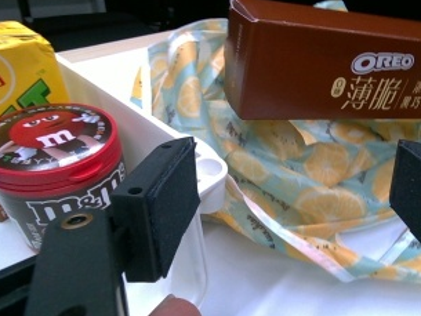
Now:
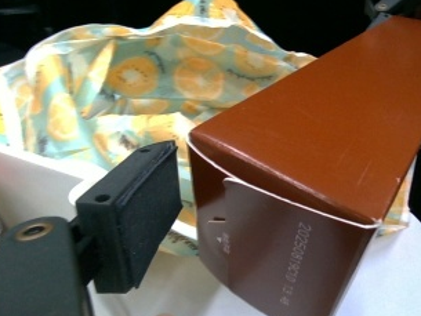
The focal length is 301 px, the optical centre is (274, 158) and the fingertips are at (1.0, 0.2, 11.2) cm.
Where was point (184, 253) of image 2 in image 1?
[262, 242]
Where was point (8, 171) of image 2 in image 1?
[142, 132]
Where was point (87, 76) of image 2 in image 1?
[209, 63]
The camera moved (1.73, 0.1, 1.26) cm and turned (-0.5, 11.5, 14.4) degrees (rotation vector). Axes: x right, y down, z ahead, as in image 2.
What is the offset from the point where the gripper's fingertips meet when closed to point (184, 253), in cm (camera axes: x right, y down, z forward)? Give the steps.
Match in image 1: (262, 242)
Lens distortion: small
Corrected for the turn = (262, 242) rotated by (0.5, -11.5, -14.4) degrees = (223, 249)
Shift in x = 223 − 184 = 39 px
Pixels from centre = 223 − 274 = -51 px
Depth = (focal length × move right − pixels from centre × move ahead) / shift = (301 × 1.73 − (-51) × 1.26) / 39 = (520.73 − (-64.26)) / 39 = 584.99 / 39 = 15.0 cm
Right of the camera = (x − centre x) × depth / focal length = (184 − 274) × 15.0 / 301 = -4.5 cm
Down from the camera = (y − centre y) × depth / focal length = (253 − 158) × 15.0 / 301 = 4.7 cm
From the fingertips = (right, down, depth) − fingertips = (-4.5, 4.7, 15.0) − (1.0, 0.2, 11.2) = (-5.5, 4.5, 3.8) cm
Between the fingers? no
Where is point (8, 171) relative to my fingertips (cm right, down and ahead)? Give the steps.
Match in image 1: (142, 132)
Lens distortion: small
Corrected for the turn = (142, 132) rotated by (0.5, -11.5, -14.4) degrees = (59, 172)
Shift in x = 59 − 8 = 51 px
Pixels from centre = 59 − 274 = -215 px
Depth = (focal length × move right − pixels from centre × move ahead) / shift = (301 × 1.73 − (-215) × 1.26) / 51 = (520.73 − (-270.9)) / 51 = 791.63 / 51 = 15.5 cm
Right of the camera ≈ -13.9 cm
Down from the camera ≈ 0.7 cm
From the fingertips = (right, down, depth) − fingertips = (-13.9, 0.7, 15.5) − (1.0, 0.2, 11.2) = (-14.9, 0.5, 4.3) cm
Between the fingers? no
